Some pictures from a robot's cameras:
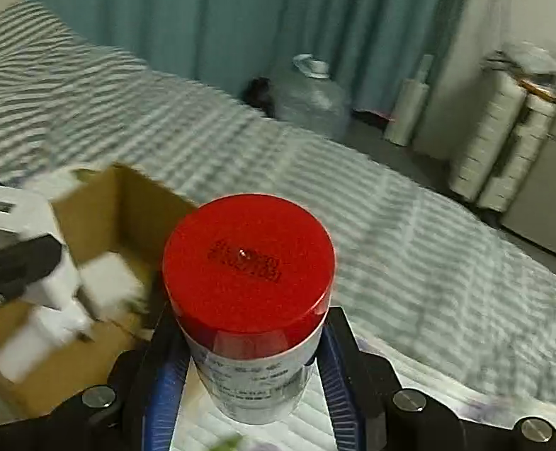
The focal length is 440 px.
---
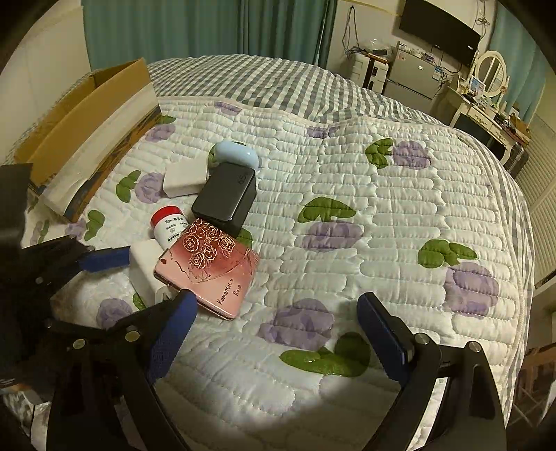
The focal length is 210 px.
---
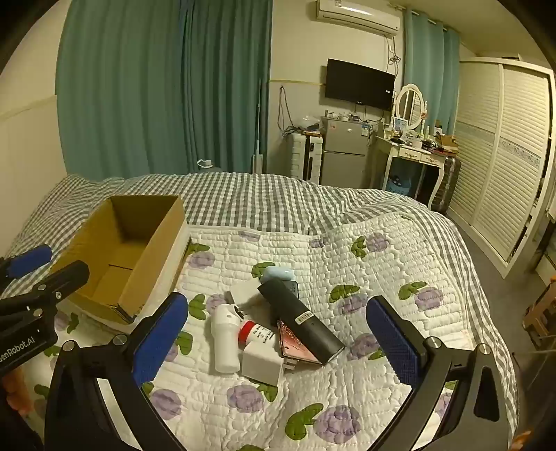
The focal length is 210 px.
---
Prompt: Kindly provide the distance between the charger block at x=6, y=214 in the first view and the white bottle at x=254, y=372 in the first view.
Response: 4.7 in

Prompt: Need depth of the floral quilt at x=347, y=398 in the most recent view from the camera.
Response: 6.3 in

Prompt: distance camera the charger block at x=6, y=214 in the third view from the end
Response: 5.7 in

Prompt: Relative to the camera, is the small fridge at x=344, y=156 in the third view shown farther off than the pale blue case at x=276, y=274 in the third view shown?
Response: yes

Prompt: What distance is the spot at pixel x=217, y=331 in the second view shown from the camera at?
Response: 5.1 in

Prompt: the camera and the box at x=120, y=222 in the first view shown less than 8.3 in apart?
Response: no

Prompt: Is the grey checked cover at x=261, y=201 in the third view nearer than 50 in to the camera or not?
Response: yes

